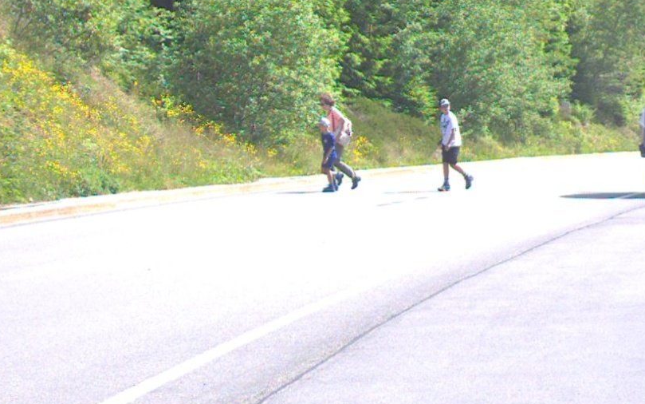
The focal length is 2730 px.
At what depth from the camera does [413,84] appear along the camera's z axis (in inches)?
3120

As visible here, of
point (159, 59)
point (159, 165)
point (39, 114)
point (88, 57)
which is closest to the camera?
point (39, 114)

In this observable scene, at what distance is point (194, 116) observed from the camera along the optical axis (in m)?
60.3

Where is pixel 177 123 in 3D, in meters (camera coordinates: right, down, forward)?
(-2.89, -1.56, 54.65)

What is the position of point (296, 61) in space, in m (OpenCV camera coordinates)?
(-0.58, -3.17, 61.86)

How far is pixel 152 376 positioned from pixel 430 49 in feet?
214

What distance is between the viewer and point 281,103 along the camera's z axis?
62137mm

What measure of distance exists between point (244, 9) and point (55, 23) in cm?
747

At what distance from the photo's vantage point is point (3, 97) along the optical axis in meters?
48.3

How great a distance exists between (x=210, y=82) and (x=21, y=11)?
377 inches

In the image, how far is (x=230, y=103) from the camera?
63.6m

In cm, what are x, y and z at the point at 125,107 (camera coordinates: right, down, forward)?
(-393, -187, 5453)

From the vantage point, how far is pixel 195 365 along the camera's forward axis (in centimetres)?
1495

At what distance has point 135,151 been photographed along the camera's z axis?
49.9m

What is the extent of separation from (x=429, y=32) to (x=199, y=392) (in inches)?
2610

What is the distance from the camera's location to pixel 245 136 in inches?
2350

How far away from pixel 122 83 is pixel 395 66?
23.2 meters

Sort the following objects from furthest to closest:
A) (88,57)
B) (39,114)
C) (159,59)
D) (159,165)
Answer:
(159,59) > (88,57) > (159,165) > (39,114)

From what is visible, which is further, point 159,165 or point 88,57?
point 88,57

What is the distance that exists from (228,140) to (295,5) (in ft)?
21.2

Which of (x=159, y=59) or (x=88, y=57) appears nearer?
(x=88, y=57)

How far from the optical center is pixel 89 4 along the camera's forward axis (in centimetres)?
5532

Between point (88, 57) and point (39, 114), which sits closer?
point (39, 114)
